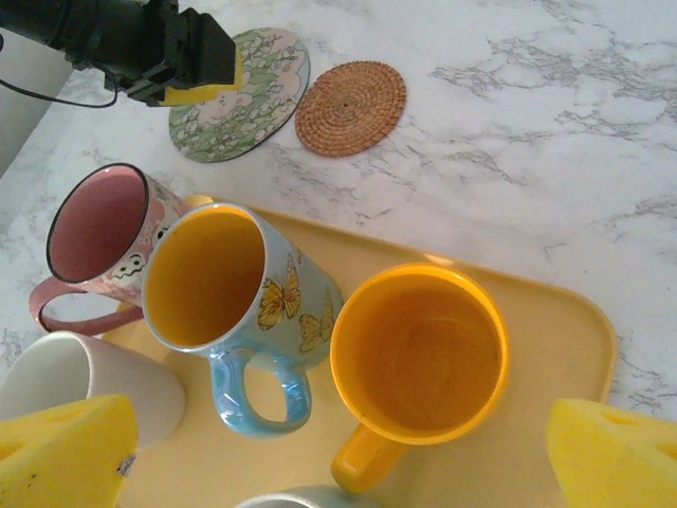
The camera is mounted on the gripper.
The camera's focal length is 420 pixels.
Is the list [the blue cup at 234,296, the white cup at 67,367] already sorted by image x from largest to smallest, with x growing rightward?

Yes

If you cut out the yellow cup at 419,355 and the white cup at 67,367 and pasted them in a row keeping their left-to-right order, which would be leftmost, the white cup at 67,367 or the yellow cup at 419,355?

The white cup

Which of the image's two halves, left or right, should you print if you want the blue cup at 234,296 out of the print?

Right

Would a rightward sideways sweep of the gripper, in the camera's view, be the direction that could clip the pink cup at 109,224?

No

To bring the pink cup at 109,224 and the gripper together by moving only the pink cup at 109,224, which way should it go in the camera view: right or left?

Right

Which way should the camera pan to bring the illustrated coaster at 219,129 to the centre of the view, right or left?

Left

